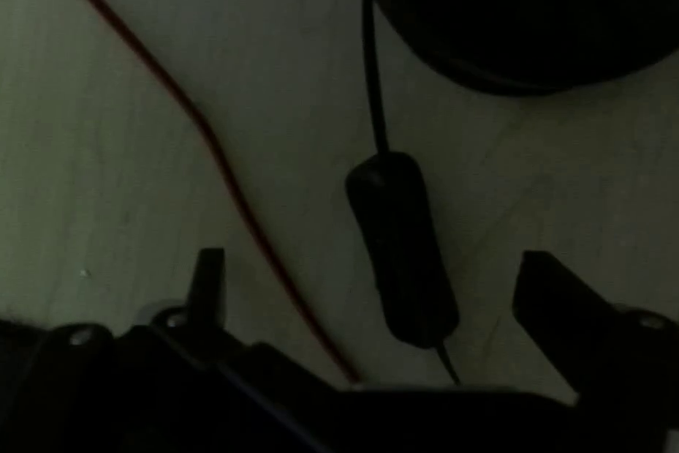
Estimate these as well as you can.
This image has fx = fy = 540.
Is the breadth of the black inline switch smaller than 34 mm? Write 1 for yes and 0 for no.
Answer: 1
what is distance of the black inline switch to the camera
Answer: That's 153 mm.
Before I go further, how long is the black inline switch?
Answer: Looks like 61 mm.
